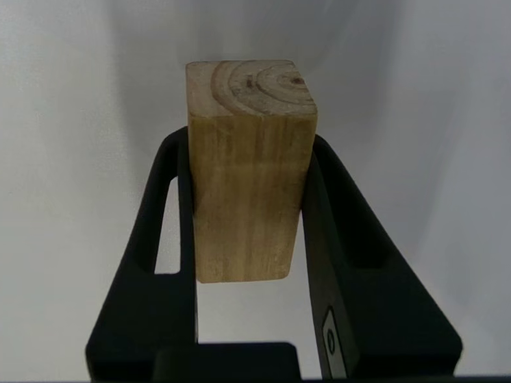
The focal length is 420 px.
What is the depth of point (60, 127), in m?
0.141
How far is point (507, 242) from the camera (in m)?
0.174
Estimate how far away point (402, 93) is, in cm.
13.7
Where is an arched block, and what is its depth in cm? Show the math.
Pixel: (249, 167)
Opposite edges: (191, 172), (308, 168)
Size in the image = sqrt((308 - 191)**2 + (172 - 168)**2) = 117 px
Physical size ~ 2.8 cm
Distance from the camera = focal length * physical size / size in the image = 420 * 2.8 / 117 = 10.1 cm
